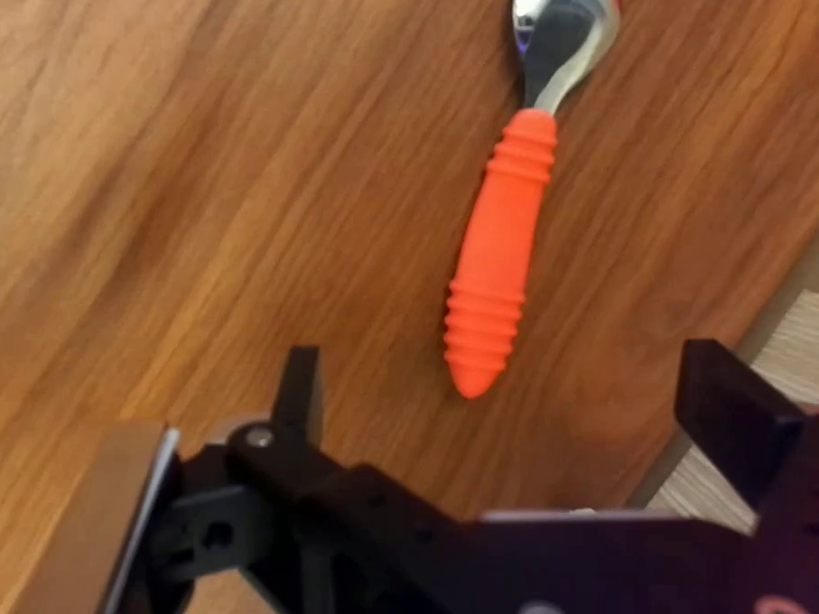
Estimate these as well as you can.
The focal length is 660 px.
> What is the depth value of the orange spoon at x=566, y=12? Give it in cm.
about 17.6 centimetres
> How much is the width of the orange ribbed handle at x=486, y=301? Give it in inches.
about 0.8 inches
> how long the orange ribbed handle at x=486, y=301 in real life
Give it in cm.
about 8.5 centimetres
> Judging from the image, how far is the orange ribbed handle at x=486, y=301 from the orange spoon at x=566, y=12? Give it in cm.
about 8.2 centimetres
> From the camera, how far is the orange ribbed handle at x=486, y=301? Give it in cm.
about 19.6 centimetres
